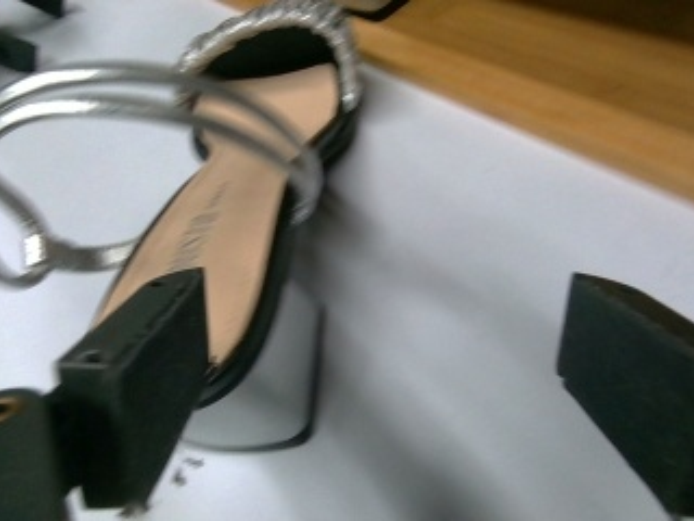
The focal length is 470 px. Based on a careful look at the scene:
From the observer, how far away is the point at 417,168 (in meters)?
0.205

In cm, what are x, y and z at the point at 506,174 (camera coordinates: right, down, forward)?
(6.5, -3.5, 19.2)

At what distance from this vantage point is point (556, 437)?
0.138m

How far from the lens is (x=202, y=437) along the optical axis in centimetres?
15.9

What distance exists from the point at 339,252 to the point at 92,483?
0.135m

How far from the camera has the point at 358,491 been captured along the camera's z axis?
143mm

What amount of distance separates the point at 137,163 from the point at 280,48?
3.93 inches

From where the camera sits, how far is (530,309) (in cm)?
16.0

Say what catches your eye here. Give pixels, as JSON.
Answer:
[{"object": "sandal", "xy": [237, 205]}]

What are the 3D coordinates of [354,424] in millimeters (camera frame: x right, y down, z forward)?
(2, 53, 153)

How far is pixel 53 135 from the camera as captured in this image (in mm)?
293

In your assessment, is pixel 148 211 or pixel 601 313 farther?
pixel 148 211

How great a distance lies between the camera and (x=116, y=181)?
25.2 cm

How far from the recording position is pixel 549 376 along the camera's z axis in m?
0.148

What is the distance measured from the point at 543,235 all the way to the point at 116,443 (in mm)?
155

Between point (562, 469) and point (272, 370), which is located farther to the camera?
point (272, 370)

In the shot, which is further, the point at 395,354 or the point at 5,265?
the point at 5,265

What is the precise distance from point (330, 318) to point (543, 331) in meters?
0.074
